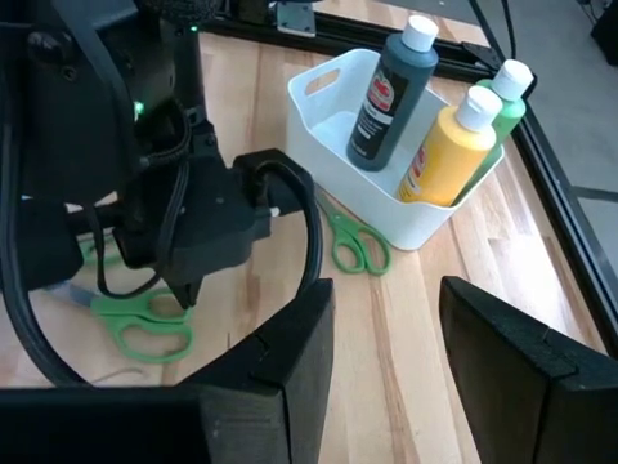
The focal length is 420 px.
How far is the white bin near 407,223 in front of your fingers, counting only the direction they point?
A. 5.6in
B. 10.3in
B

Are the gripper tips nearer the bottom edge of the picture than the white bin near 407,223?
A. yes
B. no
A

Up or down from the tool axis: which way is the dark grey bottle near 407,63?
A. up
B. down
A

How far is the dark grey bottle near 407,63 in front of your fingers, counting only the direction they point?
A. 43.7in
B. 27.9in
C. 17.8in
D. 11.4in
D

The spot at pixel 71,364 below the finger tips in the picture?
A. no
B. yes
B

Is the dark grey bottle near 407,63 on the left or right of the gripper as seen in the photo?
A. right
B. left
A

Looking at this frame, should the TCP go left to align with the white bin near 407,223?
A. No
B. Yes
A

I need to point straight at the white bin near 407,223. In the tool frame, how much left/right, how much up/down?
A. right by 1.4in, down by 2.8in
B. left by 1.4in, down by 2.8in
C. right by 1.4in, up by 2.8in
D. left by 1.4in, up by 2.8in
A

